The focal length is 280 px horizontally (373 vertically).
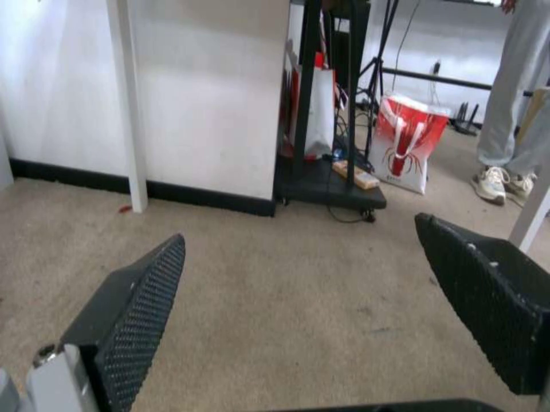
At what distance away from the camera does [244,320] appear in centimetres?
62.7

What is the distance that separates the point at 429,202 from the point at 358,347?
87.8 cm

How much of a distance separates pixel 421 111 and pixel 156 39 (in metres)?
1.089

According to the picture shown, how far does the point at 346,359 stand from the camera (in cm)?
58.2

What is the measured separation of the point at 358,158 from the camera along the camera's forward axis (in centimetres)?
129.6

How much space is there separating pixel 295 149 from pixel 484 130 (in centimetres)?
109.7

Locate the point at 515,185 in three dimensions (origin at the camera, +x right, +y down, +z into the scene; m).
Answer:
(1.206, -0.096, 1.394)

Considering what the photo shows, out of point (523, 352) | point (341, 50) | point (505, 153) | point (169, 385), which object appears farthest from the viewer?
point (341, 50)

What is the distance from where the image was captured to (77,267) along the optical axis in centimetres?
68.7

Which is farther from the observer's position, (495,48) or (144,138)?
(495,48)

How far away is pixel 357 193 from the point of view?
1.030 metres

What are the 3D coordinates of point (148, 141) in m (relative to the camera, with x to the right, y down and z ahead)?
(-0.416, -0.170, 0.910)

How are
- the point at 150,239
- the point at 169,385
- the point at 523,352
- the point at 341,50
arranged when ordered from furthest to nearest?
the point at 341,50
the point at 150,239
the point at 169,385
the point at 523,352

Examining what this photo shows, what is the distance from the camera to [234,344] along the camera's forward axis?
576mm

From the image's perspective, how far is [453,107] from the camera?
9.053ft

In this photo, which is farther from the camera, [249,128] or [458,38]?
[458,38]

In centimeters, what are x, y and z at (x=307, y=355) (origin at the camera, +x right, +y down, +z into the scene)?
(6.6, 22.3, 57.7)

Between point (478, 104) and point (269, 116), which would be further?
point (478, 104)

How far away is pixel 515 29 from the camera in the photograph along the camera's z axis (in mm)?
1230

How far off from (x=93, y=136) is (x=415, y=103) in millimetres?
1300

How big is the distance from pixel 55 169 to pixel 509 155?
196.5 centimetres

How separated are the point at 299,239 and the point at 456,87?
2.627 meters

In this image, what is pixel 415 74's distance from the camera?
2.491m
